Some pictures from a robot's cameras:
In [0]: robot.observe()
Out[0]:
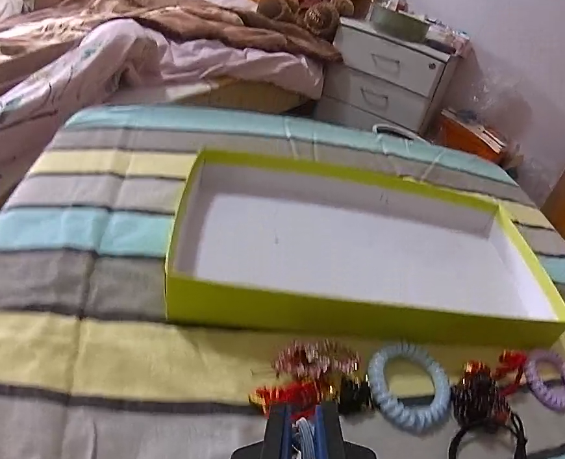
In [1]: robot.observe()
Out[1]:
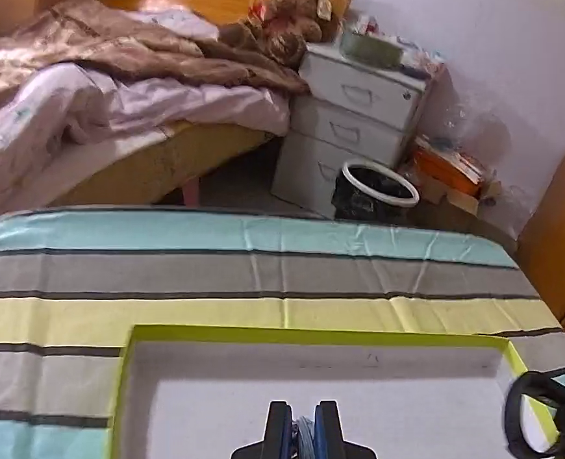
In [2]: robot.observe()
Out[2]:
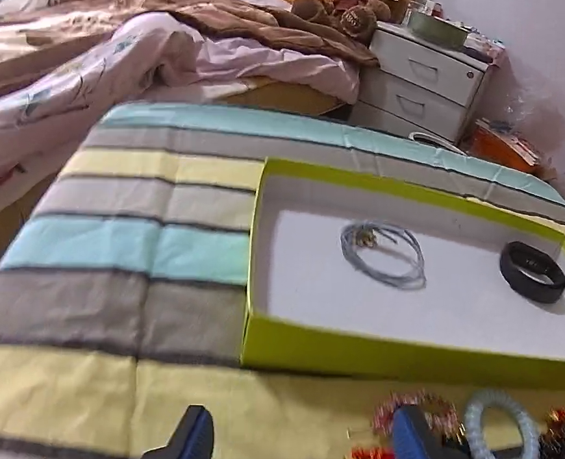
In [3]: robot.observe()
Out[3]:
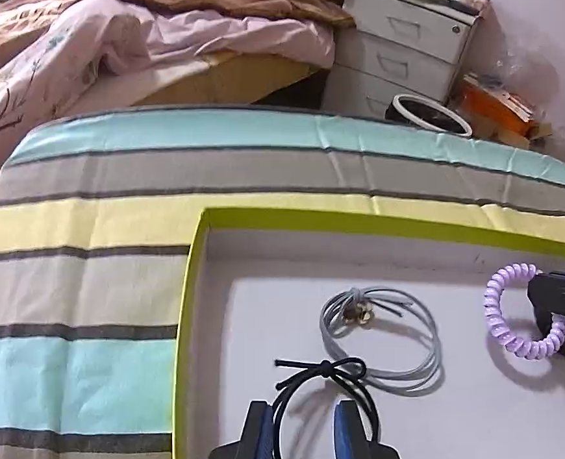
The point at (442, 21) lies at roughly 996 mm from the camera.
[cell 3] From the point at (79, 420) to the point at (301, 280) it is 123 mm.
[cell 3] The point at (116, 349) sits 156 mm from the camera.
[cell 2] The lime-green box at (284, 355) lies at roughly 171 mm from the camera.
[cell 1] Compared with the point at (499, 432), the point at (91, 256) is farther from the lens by 68 mm.
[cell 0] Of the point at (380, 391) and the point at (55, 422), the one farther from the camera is the point at (380, 391).
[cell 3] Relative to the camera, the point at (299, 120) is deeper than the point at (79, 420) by 201 mm.
